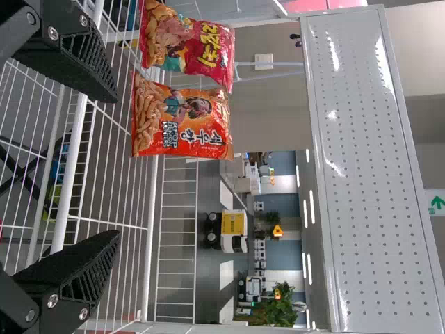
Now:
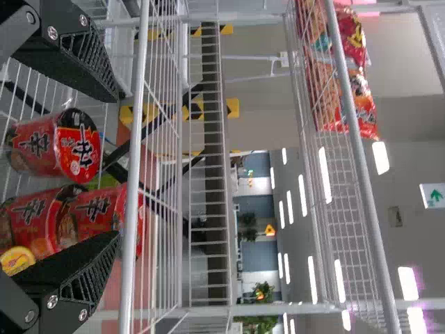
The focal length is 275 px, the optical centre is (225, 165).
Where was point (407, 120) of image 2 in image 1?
out of view
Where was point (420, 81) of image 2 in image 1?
out of view
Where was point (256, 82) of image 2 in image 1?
[283, 81]
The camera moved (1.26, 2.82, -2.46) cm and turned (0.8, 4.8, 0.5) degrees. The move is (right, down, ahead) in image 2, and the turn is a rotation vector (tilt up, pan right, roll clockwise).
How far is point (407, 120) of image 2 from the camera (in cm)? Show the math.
In image 1: out of view, so can't triangulate
Estimated depth ≈ 196.7 cm
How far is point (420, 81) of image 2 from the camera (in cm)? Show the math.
In image 1: out of view, so can't triangulate
Estimated depth ≈ 168.8 cm
